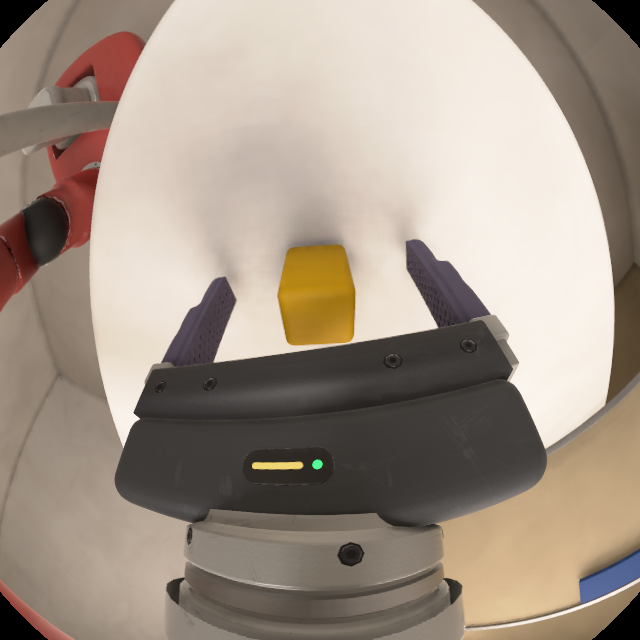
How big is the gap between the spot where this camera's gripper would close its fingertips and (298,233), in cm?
2.6

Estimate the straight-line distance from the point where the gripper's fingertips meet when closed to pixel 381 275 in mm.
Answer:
51

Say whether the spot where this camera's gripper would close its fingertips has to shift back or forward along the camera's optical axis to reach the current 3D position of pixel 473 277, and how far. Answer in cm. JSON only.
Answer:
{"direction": "forward", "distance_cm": 2.2}

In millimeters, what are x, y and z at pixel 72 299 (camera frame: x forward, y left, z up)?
(1023, 1524, 126)

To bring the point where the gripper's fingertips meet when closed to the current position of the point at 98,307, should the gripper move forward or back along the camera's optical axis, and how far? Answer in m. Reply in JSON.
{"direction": "forward", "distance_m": 0.032}

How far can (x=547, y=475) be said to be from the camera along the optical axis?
2.470 ft

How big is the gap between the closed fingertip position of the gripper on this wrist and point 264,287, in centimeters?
4.6

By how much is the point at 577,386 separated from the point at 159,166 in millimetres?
747

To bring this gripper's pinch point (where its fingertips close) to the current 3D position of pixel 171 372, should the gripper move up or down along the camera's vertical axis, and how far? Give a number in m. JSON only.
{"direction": "down", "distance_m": 0.047}

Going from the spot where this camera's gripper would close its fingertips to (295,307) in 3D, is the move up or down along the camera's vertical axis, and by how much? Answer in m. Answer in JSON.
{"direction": "down", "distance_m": 0.024}

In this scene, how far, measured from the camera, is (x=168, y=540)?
51.31 inches

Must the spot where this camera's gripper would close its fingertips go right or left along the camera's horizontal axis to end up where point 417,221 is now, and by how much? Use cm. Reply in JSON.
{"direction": "right", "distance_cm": 6.5}

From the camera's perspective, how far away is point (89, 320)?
1.14m

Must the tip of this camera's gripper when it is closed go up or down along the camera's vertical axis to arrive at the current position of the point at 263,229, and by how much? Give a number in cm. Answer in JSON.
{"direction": "up", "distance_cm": 2.7}

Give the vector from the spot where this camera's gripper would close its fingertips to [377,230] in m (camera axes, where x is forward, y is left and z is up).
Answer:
(0.001, -0.039, 0.027)

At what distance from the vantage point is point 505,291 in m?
0.18

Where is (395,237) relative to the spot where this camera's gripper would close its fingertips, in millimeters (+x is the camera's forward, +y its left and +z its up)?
(3, -52, 24)

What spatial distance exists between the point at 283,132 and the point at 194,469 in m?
0.15

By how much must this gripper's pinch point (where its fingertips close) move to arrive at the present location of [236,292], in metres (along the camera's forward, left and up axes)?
(0.029, 0.058, -0.009)

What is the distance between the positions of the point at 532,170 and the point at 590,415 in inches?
48.48
